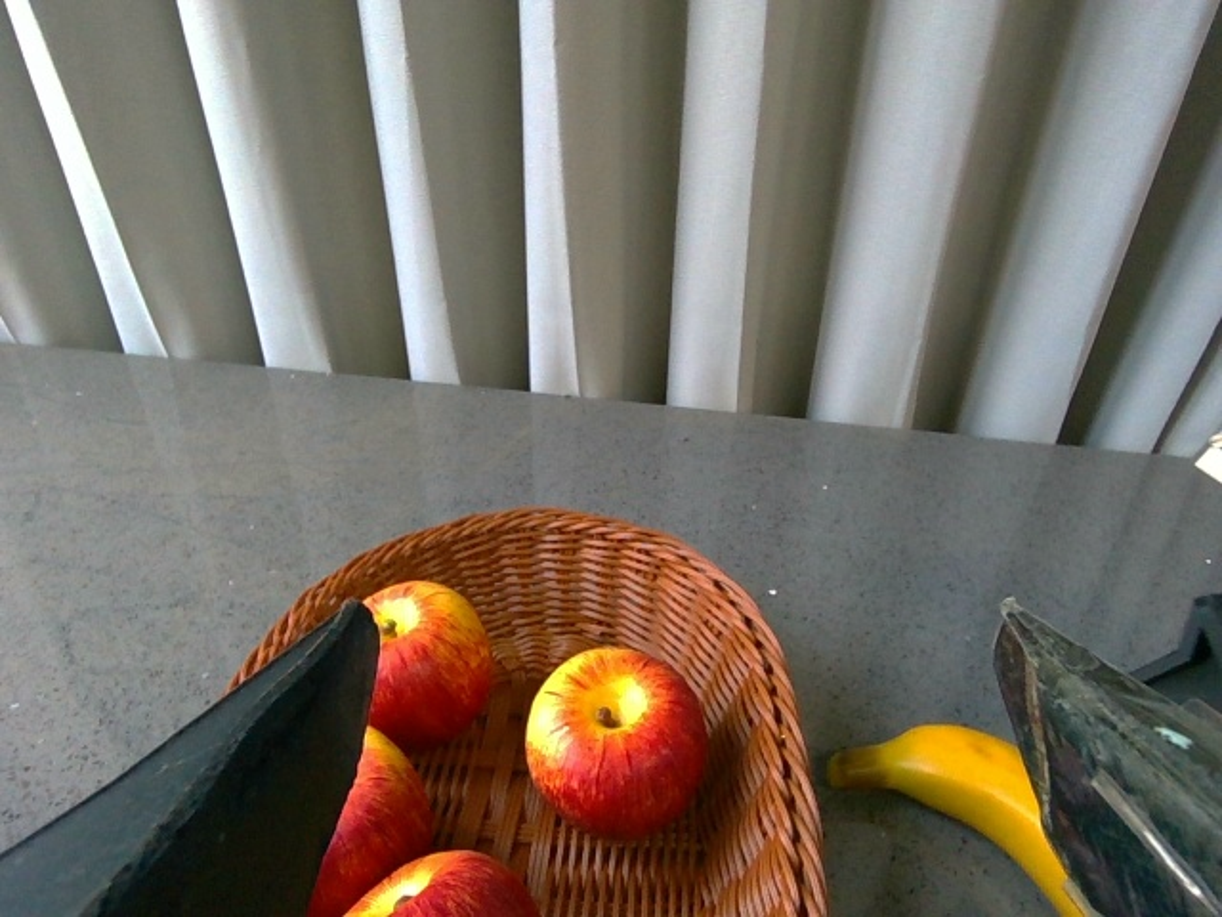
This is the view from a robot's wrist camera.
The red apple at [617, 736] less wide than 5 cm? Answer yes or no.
No

